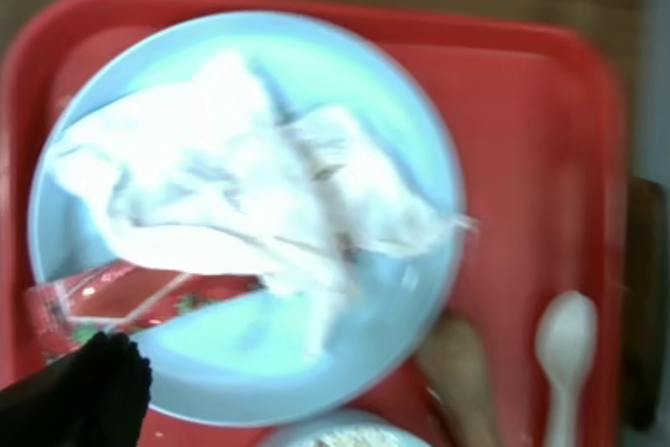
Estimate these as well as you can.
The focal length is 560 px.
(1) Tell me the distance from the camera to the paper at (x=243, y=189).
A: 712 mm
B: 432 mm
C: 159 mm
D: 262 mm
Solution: D
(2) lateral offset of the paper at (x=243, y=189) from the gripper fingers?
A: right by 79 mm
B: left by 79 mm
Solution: B
